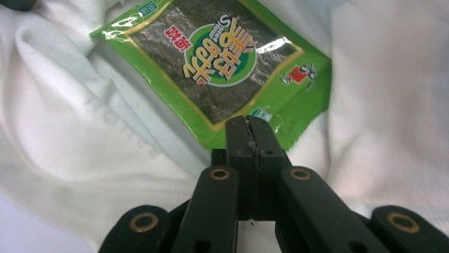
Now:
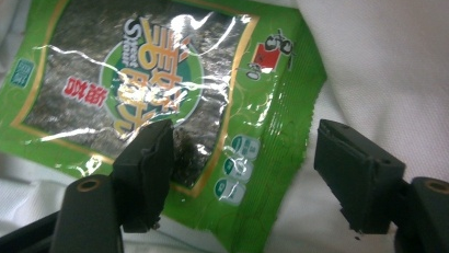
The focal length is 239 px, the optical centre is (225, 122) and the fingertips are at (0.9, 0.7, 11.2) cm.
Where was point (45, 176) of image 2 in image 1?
[112, 78]
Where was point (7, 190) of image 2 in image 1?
[90, 70]
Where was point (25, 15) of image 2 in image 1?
out of view
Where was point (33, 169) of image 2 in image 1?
[106, 69]
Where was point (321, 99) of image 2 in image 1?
[316, 122]
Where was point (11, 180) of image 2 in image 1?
[93, 65]
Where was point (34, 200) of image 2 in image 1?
[103, 88]
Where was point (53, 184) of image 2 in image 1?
[115, 85]
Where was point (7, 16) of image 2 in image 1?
out of view
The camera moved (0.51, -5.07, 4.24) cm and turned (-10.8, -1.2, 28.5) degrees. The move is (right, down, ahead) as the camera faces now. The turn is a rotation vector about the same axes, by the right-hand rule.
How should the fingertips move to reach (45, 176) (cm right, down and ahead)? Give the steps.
Match in image 1: (112, 78)
Lens distortion: small
Corrected for the turn = (112, 78) rotated by (10.8, 1.2, -28.5) degrees = (96, 93)
Parallax in y = 93 - 176 = -83 px
Pixels from centre = 93 - 122 = -29 px
Depth = (focal length * move down - pixels from centre * move ahead) / parallax = (239 * (-5.07) - (-29) * 4.24) / (-83) = (-1211.73 - (-122.96)) / (-83) = -1088.77 / (-83) = 13.1 cm
Right of the camera = (x - centre x) * depth / focal length = (45 - 225) * 13.1 / 239 = -9.9 cm
Down from the camera = (y - centre y) * depth / focal length = (176 - 122) * 13.1 / 239 = 3.0 cm
From the fingertips = (right, down, depth) - fingertips = (-9.9, 3.0, 13.1) - (0.9, 0.7, 11.2) = (-10.8, 2.3, 1.9) cm
Between the fingers? no
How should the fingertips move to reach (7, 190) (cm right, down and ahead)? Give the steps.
Match in image 1: (90, 70)
Lens distortion: small
Corrected for the turn = (90, 70) rotated by (10.8, 1.2, -28.5) degrees = (73, 96)
Parallax in y = 96 - 190 = -94 px
Pixels from centre = 96 - 122 = -26 px
Depth = (focal length * move down - pixels from centre * move ahead) / parallax = (239 * (-5.07) - (-26) * 4.24) / (-94) = (-1211.73 - (-110.24)) / (-94) = -1101.49 / (-94) = 11.7 cm
Right of the camera = (x - centre x) * depth / focal length = (7 - 225) * 11.7 / 239 = -10.7 cm
Down from the camera = (y - centre y) * depth / focal length = (190 - 122) * 11.7 / 239 = 3.3 cm
From the fingertips = (right, down, depth) - fingertips = (-10.7, 3.3, 11.7) - (0.9, 0.7, 11.2) = (-11.6, 2.6, 0.5) cm
Between the fingers? no
